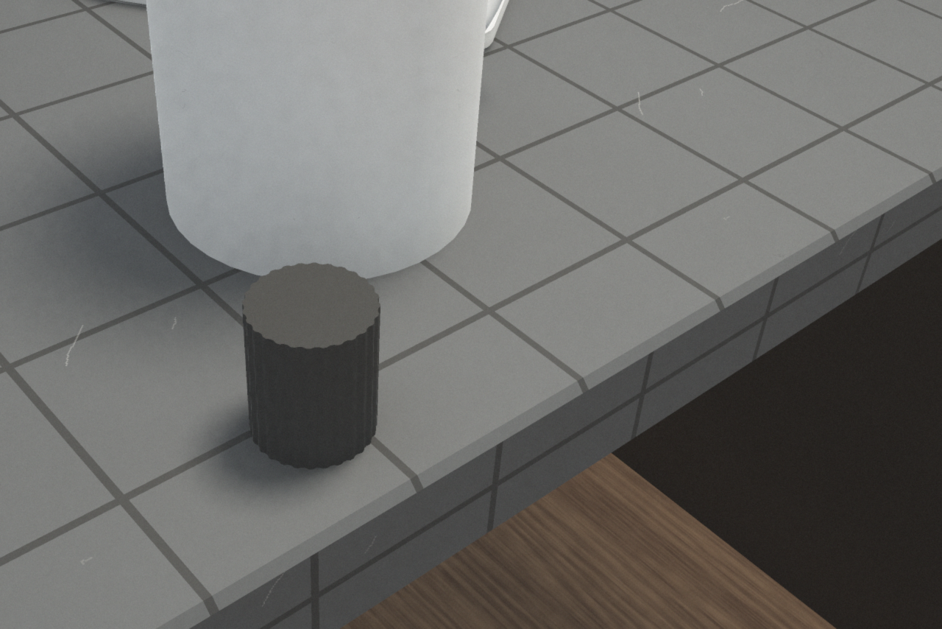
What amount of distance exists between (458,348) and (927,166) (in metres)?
0.151

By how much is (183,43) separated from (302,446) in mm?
85

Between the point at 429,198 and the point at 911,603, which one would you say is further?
the point at 911,603

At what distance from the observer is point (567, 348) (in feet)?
0.857

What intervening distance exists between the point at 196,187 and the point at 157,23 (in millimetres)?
36

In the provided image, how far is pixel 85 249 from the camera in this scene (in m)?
0.276

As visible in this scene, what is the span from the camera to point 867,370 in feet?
3.068

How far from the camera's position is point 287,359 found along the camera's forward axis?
213 millimetres

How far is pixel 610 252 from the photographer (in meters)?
0.289

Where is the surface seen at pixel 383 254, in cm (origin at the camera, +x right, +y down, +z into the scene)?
(-1.9, -1.3, 27.3)

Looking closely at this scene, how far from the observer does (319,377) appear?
0.706 ft

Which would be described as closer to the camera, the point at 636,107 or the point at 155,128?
the point at 155,128

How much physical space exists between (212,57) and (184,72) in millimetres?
11

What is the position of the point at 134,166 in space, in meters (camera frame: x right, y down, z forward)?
(-0.083, -0.036, 0.304)

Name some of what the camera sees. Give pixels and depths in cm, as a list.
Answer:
- cap [312,364]: 21.3 cm

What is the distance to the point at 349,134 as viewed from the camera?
0.250m

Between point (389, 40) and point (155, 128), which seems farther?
point (155, 128)

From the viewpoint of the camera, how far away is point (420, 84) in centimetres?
25.1
